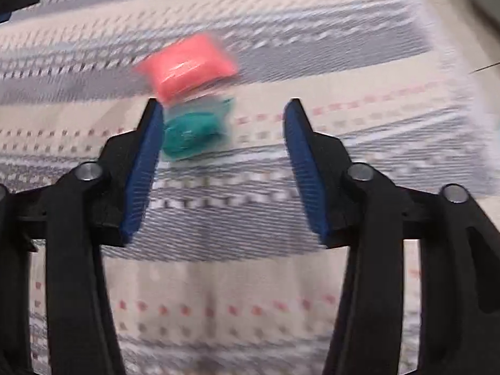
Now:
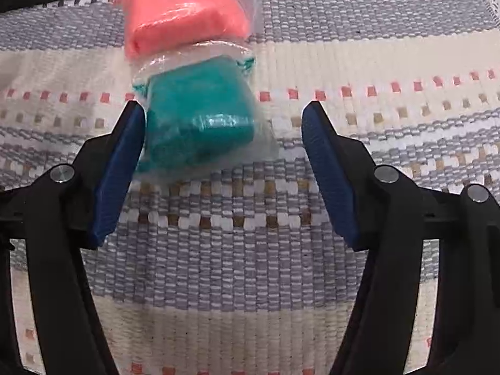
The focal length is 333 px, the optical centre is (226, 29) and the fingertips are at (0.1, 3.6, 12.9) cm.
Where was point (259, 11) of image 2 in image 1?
[236, 63]
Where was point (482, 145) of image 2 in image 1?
[407, 143]
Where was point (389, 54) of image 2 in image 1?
[331, 84]
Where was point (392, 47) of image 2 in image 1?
[333, 78]
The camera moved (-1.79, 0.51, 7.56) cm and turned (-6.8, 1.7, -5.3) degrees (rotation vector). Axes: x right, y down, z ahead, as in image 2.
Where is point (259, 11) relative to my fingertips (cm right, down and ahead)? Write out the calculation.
Match in image 1: (236, 63)
Lens distortion: small
Corrected for the turn = (236, 63) rotated by (6.8, -1.7, 5.3) degrees = (225, 24)
Shift in x = 225 - 259 = -34 px
Pixels from centre = 225 - 226 = -1 px
Depth = (focal length × move right - pixels from centre × move ahead) / shift = (333 × (-1.79) - (-1) × 7.56) / (-34) = (-596.07 - (-7.56)) / (-34) = -588.51 / (-34) = 17.3 cm
Right of the camera = (x - centre x) × depth / focal length = (259 - 226) × 17.3 / 333 = 1.7 cm
Down from the camera = (y - centre y) × depth / focal length = (11 - 29) × 17.3 / 333 = -0.9 cm
From the fingertips = (right, down, depth) - fingertips = (1.7, -0.9, 17.3) - (0.1, 3.6, 12.9) = (1.6, -4.5, 4.4) cm
Would the fingertips close on that exact spot? no
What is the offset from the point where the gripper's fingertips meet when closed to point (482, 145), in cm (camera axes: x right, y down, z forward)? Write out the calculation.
Match in image 1: (407, 143)
Lens distortion: too large to triangulate
Depth ≈ 11.6 cm
Right of the camera ≈ 12.2 cm
Down from the camera ≈ 5.5 cm
From the fingertips = (right, down, depth) - fingertips = (12.2, 5.5, 11.6) - (0.1, 3.6, 12.9) = (12.1, 1.9, -1.3) cm
Would the fingertips close on that exact spot? no
